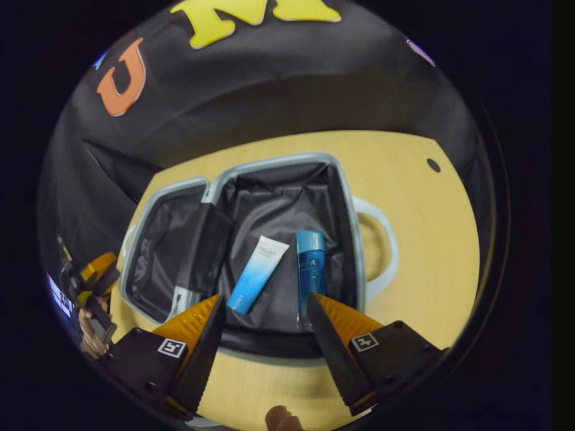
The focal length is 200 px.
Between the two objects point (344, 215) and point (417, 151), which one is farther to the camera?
point (417, 151)

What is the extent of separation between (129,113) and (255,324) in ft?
2.32

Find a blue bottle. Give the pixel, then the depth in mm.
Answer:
(310, 263), 227 mm

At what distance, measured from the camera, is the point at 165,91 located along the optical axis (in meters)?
0.30

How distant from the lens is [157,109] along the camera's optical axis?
0.35 meters

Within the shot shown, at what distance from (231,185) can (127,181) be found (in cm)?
75.5

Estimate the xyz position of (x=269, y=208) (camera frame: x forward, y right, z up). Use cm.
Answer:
(32.4, -3.1, 1.3)

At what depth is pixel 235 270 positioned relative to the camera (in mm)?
272

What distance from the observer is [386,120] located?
0.38 meters

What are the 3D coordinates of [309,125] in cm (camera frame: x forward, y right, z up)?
(43.3, 6.2, 26.1)

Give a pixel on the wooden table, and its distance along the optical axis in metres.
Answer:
(419, 227), 0.266 metres

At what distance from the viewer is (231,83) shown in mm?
303

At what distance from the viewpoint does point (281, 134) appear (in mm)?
468

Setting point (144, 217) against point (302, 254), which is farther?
point (144, 217)

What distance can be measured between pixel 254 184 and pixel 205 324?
282mm

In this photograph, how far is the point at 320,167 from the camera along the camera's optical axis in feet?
0.94

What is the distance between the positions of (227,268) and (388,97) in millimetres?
534

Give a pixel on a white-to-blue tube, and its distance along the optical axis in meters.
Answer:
(257, 273), 0.249 meters

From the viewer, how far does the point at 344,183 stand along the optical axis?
0.777ft

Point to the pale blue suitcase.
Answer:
(348,209)
